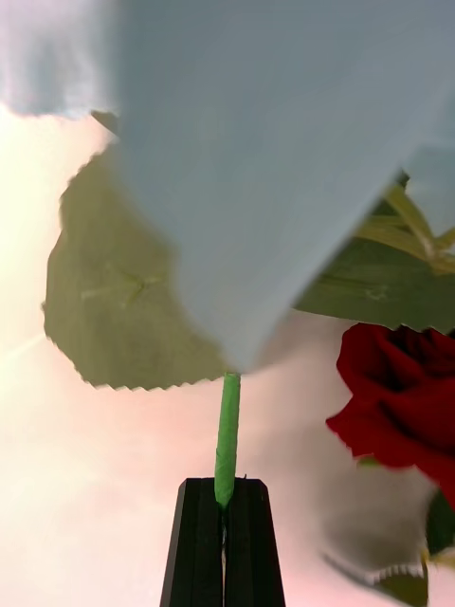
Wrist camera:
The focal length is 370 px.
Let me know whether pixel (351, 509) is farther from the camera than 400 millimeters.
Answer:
no
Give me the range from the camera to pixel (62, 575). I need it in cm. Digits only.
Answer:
19.2
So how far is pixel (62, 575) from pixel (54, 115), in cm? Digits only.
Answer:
22.1
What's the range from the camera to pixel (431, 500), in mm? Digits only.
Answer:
169
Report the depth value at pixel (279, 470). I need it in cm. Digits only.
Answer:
17.1
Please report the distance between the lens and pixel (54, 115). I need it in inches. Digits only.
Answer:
5.5
